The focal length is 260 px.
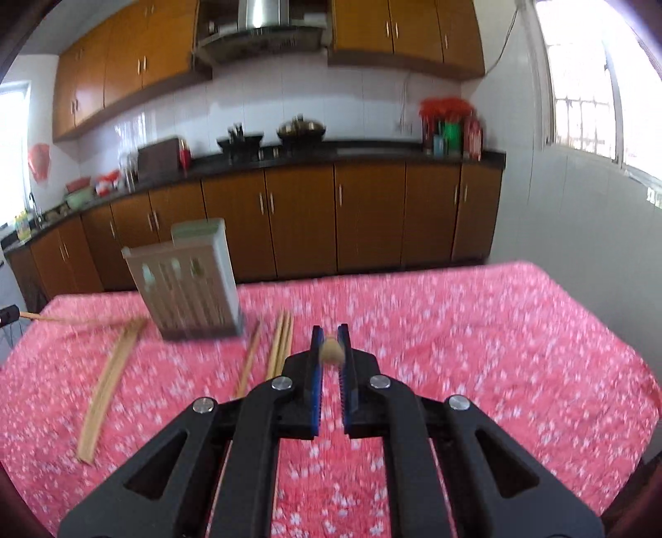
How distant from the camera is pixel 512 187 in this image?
1.319 metres

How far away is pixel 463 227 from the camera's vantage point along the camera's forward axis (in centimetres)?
155.3

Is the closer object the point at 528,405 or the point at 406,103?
the point at 528,405

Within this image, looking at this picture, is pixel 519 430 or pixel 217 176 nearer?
pixel 519 430

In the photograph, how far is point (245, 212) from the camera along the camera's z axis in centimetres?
137.4

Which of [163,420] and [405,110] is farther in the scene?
[405,110]

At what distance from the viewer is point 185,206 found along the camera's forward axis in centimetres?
130.1

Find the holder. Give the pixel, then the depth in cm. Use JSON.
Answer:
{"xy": [195, 282], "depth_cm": 26.9}

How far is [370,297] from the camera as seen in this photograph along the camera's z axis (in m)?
0.397

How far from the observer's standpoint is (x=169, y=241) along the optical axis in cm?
138.7

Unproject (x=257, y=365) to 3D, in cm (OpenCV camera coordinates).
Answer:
(-8.7, 11.4, 27.8)

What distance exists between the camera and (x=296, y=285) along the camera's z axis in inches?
17.00

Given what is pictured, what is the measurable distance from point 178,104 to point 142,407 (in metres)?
2.150

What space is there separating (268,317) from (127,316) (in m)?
0.273

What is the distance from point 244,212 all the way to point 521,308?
4.497ft

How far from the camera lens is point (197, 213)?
1333mm

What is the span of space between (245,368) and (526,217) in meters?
1.703

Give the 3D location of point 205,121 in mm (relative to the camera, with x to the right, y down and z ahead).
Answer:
(-962, -1124, 1543)
